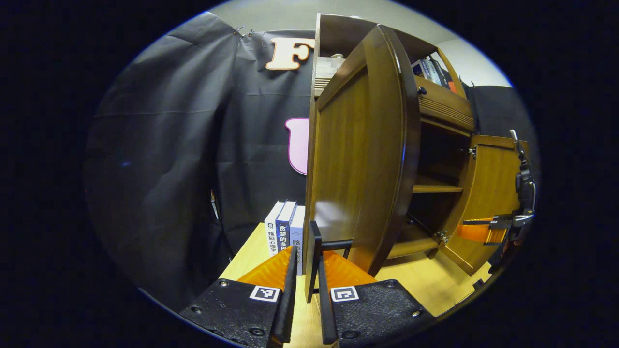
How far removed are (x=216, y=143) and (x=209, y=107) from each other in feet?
0.60

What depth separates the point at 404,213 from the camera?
0.08 metres

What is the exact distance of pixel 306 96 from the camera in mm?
644

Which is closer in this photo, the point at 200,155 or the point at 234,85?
the point at 200,155

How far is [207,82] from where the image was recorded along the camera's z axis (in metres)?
0.38

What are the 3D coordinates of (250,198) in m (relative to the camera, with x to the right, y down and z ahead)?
(-0.288, 0.122, 0.706)

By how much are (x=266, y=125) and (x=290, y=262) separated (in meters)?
0.68

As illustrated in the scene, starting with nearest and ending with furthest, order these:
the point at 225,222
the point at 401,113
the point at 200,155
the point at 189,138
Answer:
the point at 401,113 < the point at 189,138 < the point at 200,155 < the point at 225,222

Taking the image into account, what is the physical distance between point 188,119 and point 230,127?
0.759 feet

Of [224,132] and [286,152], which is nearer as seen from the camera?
[224,132]

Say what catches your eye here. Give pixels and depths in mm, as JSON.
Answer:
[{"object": "black cloth wall", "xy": [193, 145], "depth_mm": 392}]

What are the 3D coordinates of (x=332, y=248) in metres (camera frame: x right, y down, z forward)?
(0.021, 0.073, 0.123)

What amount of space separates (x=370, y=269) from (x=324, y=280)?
39 mm

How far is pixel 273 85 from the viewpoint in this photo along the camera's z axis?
0.63 meters

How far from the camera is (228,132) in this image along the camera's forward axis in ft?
1.88

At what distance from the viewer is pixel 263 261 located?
0.49 m

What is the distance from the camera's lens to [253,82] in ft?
1.94

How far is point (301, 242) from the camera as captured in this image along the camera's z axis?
40.0 cm
